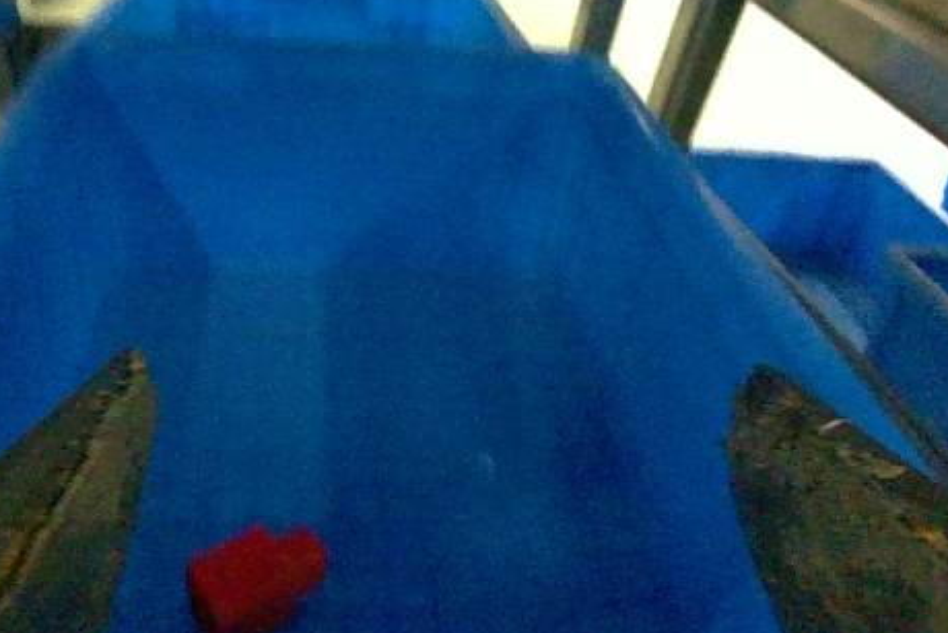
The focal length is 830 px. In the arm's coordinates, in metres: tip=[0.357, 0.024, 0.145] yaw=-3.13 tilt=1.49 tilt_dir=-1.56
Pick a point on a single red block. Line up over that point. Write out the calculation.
Single red block: at (254, 584)
Going straight down, the gripper lands: below the image
Gap right in the image ~ -0.040 m
Gap up in the image ~ 0.116 m
Image right, in the arm's axes = (cos(yaw), sin(yaw)) = (cos(-3.13), sin(-3.13)) = (-1.000, -0.012)
Image up, in the arm's axes = (-sin(yaw), cos(yaw)) = (0.012, -1.000)
Move = gap right * image right + gap up * image up = -0.040 * (-1.000, -0.012) + 0.116 * (0.012, -1.000) = (0.041, -0.116) m
New position = tip + move = (0.357, 0.024) + (0.041, -0.116) = (0.398, -0.092) m
Distance to move = sqrt(0.041**2 + (-0.116)**2) = 0.123 m
Lined up already (within 0.02 m)? 0.123 >= 0.02, so no
